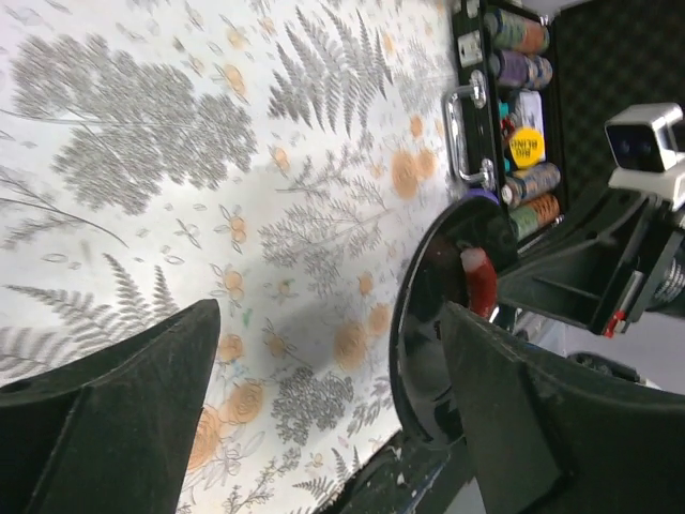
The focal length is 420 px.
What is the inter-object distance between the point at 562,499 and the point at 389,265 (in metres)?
0.318

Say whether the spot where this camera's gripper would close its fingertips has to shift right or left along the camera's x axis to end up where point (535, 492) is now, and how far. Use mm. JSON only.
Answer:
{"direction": "right", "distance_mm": 41}

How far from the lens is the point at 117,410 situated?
0.081m

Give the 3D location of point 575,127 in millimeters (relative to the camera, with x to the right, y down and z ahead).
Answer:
(350, -193, 603)

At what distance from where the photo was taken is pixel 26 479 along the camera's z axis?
0.198 ft

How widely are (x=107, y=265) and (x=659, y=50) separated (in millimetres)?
674

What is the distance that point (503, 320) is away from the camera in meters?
0.295

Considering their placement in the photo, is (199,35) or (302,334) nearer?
(199,35)

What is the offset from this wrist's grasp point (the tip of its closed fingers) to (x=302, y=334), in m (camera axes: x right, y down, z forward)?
(-0.022, 0.037, 0.165)

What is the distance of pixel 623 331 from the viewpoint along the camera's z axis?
0.284 meters

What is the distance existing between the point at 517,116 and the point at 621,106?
0.155m

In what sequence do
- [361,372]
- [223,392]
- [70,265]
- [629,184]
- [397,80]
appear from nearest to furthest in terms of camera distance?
[70,265] < [223,392] < [629,184] < [361,372] < [397,80]

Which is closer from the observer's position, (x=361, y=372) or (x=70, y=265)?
(x=70, y=265)

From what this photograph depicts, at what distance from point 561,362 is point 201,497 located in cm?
24.5

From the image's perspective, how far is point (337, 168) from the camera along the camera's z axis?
1.112 feet

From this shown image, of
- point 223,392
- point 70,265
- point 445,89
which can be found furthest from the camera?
point 445,89

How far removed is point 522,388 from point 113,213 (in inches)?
8.27

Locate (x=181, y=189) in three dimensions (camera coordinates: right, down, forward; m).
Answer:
(-0.090, -0.042, 0.245)

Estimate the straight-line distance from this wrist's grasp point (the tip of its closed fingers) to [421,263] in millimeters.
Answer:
81

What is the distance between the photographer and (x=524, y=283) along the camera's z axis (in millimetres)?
287

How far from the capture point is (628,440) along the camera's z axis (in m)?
0.056

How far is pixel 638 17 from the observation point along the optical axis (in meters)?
0.531

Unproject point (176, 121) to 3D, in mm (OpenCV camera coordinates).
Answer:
(-92, -81, 242)

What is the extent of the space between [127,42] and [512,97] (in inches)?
18.57

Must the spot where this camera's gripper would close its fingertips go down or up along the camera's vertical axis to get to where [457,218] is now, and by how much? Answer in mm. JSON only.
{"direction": "up", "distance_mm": 42}

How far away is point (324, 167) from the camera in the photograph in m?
0.329

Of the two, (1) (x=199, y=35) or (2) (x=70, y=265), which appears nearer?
(2) (x=70, y=265)
